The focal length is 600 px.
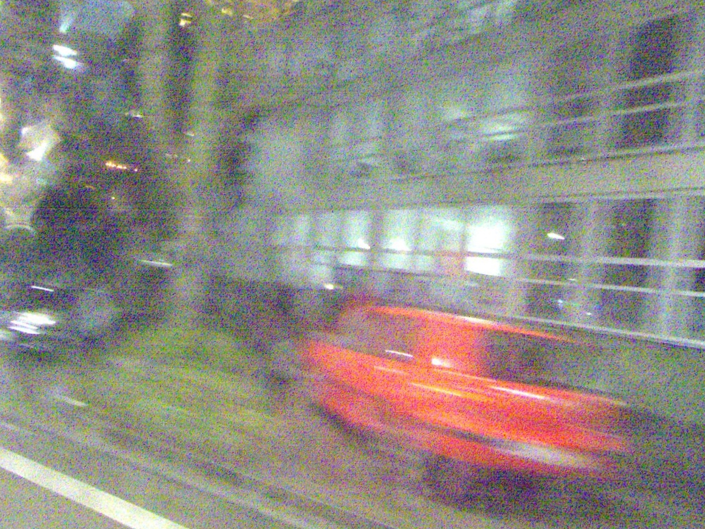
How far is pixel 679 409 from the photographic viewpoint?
1092cm

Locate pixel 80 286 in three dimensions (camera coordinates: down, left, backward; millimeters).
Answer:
(306, 4073, -8611)

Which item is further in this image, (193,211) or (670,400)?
(670,400)

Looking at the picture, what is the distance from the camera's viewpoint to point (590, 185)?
1410cm

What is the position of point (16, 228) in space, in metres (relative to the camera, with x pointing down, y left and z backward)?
(-1.03, 9.84, -16.73)

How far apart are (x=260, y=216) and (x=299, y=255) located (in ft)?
8.49

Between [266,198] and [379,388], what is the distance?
20.7 metres

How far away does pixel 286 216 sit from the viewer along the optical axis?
1024 inches

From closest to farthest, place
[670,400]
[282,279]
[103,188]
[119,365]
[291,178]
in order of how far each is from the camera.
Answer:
[119,365] → [670,400] → [103,188] → [282,279] → [291,178]

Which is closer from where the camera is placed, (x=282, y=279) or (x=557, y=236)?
(x=557, y=236)

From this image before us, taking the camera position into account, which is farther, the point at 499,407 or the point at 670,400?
the point at 670,400

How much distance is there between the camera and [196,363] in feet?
24.6

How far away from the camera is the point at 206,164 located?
8760mm

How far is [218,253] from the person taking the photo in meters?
25.2

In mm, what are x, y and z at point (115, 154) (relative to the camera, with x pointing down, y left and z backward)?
(-2443, 5440, -13356)

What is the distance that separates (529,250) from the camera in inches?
600

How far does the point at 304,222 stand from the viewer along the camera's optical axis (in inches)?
1053

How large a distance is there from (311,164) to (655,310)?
16.9 metres

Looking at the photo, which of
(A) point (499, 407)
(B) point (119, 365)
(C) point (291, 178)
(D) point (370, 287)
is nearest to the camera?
(A) point (499, 407)

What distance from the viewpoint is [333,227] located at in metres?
23.4

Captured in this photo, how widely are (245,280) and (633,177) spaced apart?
15.9 m

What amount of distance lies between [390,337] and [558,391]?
160 cm

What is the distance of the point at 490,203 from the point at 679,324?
5.53 m
